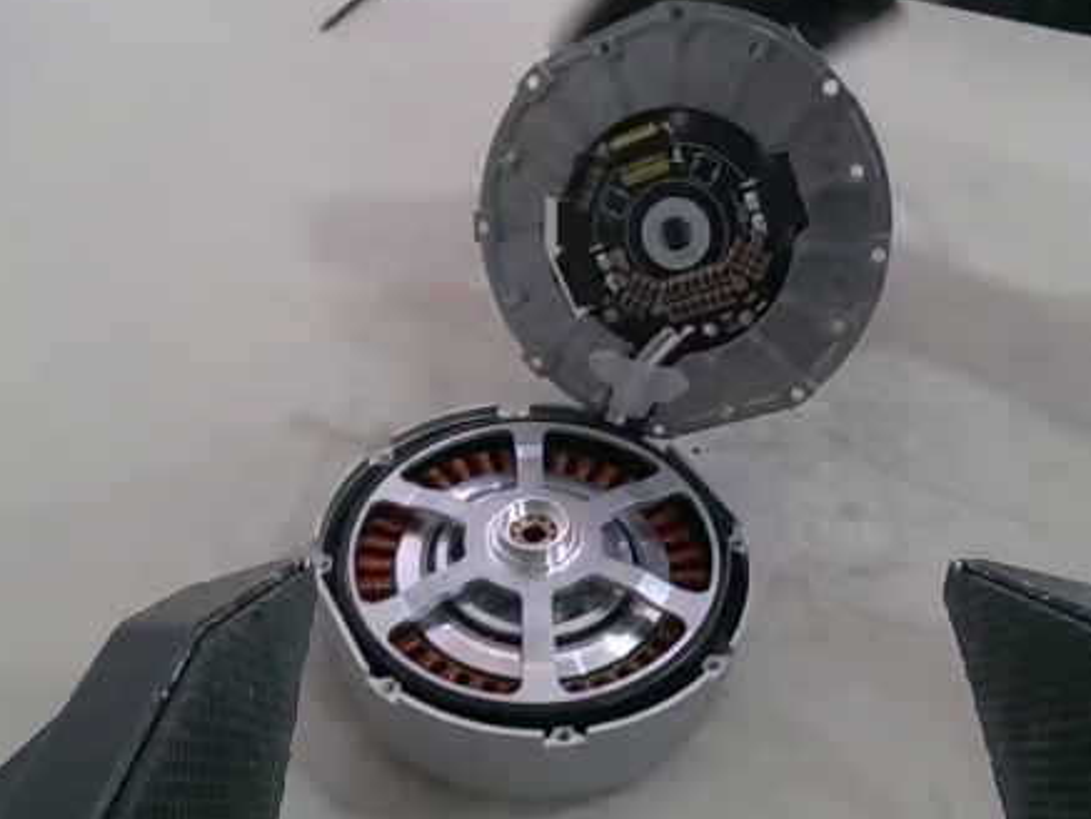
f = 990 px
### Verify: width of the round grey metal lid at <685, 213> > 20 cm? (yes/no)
No

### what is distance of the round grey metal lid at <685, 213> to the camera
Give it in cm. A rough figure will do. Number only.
21

